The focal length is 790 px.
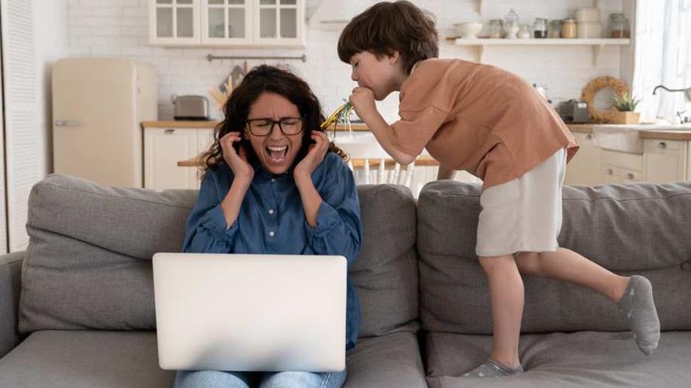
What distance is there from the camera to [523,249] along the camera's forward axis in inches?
76.5

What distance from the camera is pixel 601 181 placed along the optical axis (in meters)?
5.21

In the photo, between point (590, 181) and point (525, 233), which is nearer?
point (525, 233)

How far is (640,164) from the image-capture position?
14.4 ft

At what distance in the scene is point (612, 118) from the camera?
20.8 feet

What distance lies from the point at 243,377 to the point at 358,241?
46 centimetres

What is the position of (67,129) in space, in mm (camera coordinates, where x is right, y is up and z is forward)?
(-2102, 490, 6048)

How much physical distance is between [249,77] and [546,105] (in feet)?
2.60

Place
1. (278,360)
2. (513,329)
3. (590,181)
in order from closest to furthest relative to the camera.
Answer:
1. (278,360)
2. (513,329)
3. (590,181)

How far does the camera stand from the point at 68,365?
5.94 ft

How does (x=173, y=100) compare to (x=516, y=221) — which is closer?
(x=516, y=221)

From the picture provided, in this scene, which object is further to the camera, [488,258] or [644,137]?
[644,137]

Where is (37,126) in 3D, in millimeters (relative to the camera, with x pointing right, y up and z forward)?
(-2260, 492, 5867)

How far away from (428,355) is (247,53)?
5.09 m

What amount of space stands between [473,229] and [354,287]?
35 cm

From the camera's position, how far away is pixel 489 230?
194 cm

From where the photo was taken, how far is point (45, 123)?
20.1 ft

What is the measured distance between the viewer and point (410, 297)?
82.7 inches

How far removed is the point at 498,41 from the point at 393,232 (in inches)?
184

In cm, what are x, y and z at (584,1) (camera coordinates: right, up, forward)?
(200, 162, 664)

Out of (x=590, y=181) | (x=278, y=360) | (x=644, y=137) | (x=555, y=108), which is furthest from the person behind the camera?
(x=555, y=108)

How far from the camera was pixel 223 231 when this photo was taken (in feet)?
6.20

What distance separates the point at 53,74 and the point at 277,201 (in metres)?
4.54
